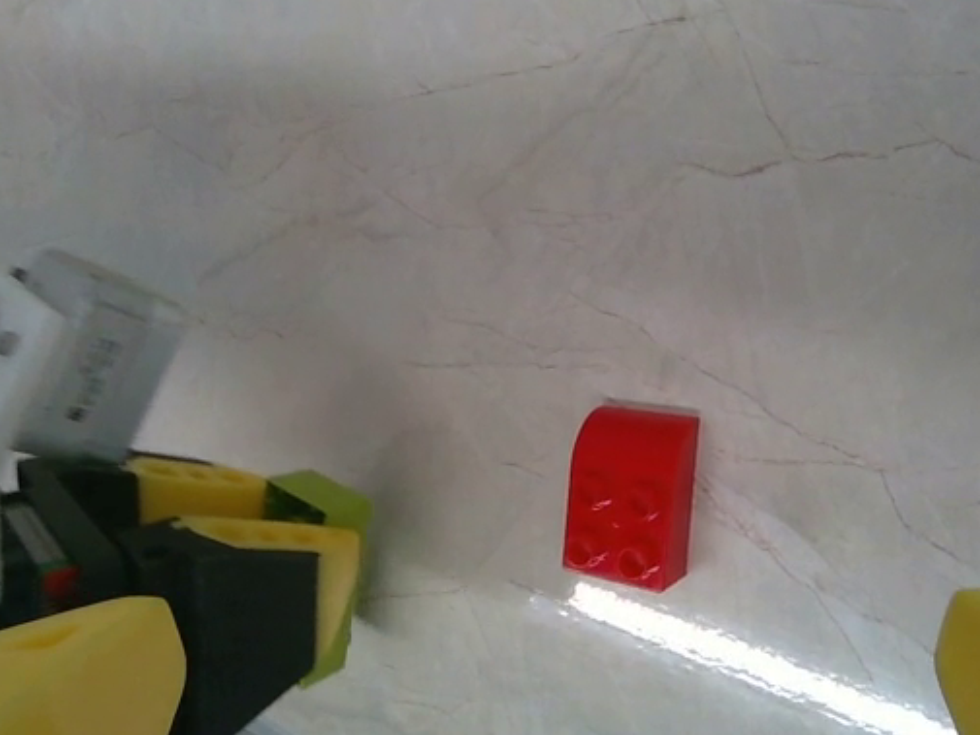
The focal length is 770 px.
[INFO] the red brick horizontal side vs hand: Right.
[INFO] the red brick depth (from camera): 21.2 cm.
